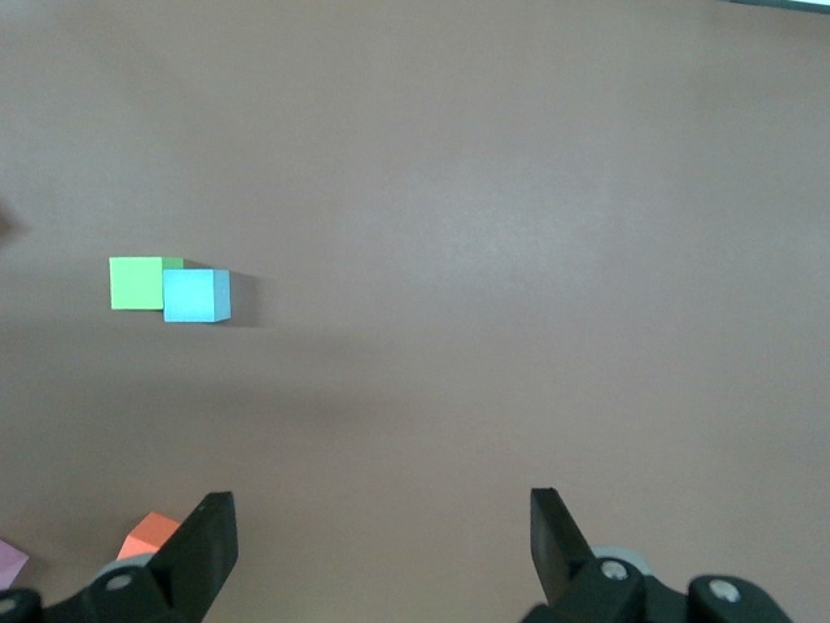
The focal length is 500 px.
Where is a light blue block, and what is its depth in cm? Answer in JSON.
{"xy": [199, 293], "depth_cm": 57.6}
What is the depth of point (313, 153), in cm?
62.4
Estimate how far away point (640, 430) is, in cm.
66.3
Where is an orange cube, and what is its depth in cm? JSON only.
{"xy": [148, 534], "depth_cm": 62.1}
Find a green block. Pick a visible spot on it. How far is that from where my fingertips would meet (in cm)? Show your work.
Where the fingertips would meet: at (385, 496), depth ≈ 16.4 cm
Green block: at (135, 283), depth ≈ 57.4 cm
Forward = object depth − fingertip depth = 57.4 − 16.4 = 41.0 cm
Right of the fingertips ≈ -31.5 cm
Down from the fingertips ≈ -9.4 cm
Distance = √(forward² + right² + down²) = √(41.0² + (-31.5)² + (-9.4)²) = 52.6 cm
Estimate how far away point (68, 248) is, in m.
0.63
